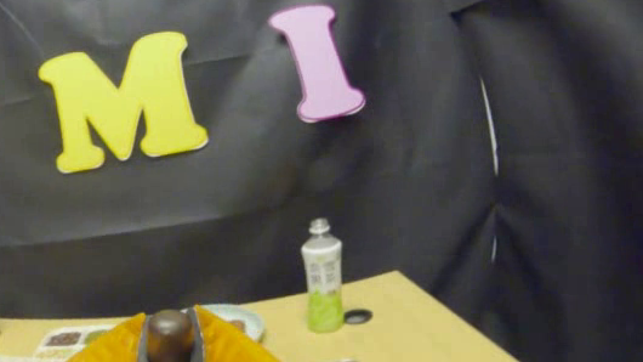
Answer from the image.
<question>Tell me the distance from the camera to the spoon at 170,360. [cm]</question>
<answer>10.1 centimeters.</answer>
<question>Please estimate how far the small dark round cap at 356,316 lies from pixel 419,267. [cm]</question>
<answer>40.2 centimeters.</answer>
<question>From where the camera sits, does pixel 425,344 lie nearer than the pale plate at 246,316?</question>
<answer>Yes.</answer>
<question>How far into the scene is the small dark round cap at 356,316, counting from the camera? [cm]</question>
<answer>65.1 centimeters.</answer>
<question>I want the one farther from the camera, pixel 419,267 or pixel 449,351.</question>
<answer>Pixel 419,267.</answer>
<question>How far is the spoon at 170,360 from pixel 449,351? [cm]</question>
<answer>52.3 centimeters.</answer>
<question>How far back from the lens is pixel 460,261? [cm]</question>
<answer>103.2 centimeters.</answer>
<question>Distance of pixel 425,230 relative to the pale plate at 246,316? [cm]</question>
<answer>53.5 centimeters.</answer>
